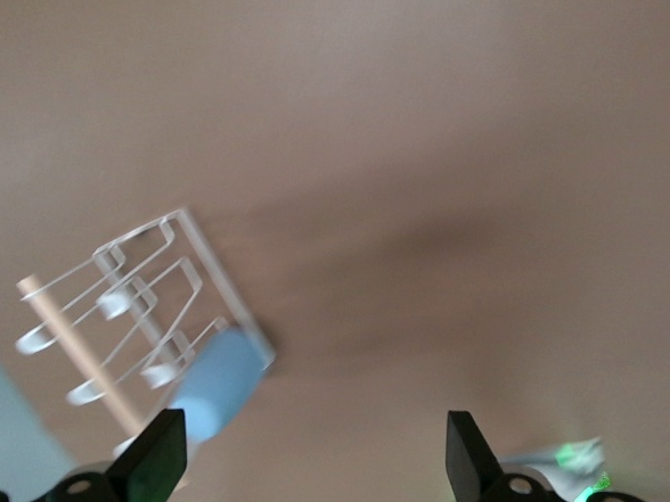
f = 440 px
**Tell me the distance from the viewpoint to the cup near (217,380). A rough figure will do.**
464mm

**Which would the camera see as farther away: the spot at (568,145) or the spot at (662,389)?**
The spot at (662,389)

**What is the depth value of the rack near (194,243)? A rough figure will do.**
531mm

**Report the point-to-point distance between the cup near (217,380) and the spot at (321,296). A rough figure will do.**
155mm

**What's the camera's distance to the spot at (321,296)? A rough figure will do.**
540mm

**How far away from the viewer does the spot at (211,120) sit? A rough figure will do.**
474mm

**How far does the spot at (575,269) lie from the point of view of this shot? A rough figure will do.**
492mm

